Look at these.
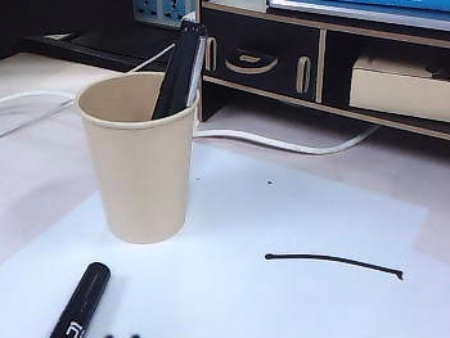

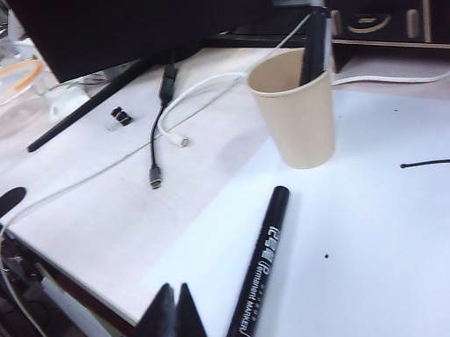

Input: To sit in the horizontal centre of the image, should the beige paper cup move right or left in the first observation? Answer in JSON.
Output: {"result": "right"}
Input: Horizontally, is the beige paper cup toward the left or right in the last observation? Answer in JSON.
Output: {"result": "right"}
